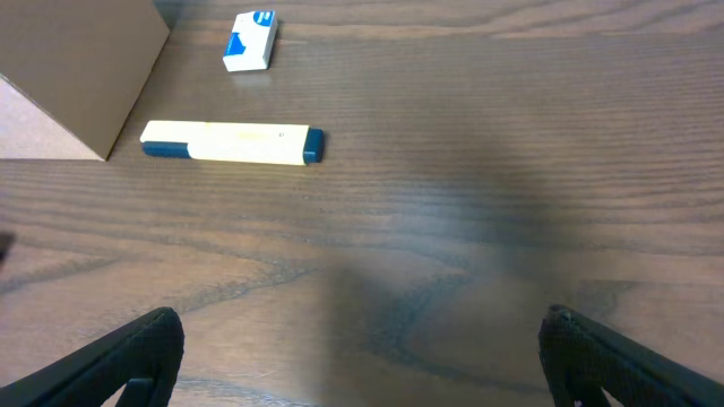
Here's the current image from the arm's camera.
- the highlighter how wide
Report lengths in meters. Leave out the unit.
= 0.024
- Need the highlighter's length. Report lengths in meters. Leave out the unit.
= 0.119
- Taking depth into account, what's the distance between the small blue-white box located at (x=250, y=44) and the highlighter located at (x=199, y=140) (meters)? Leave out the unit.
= 0.089
